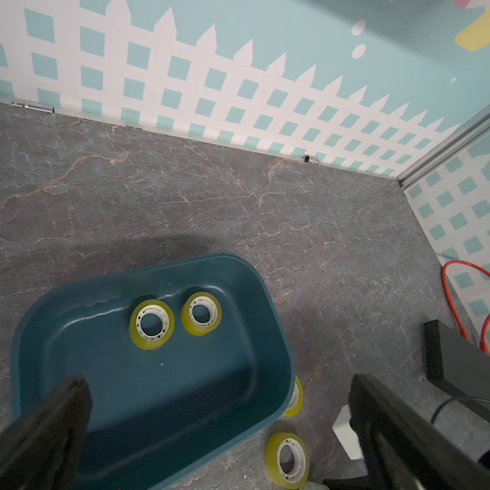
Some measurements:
In this wrist-cam shot, is the box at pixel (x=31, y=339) on the left or the right side of the fingers?
a. right b. left
Answer: b. left
How far must the jaws travel forward to reach the level of the box?
a. 65 mm b. 110 mm c. 38 mm
Answer: b. 110 mm
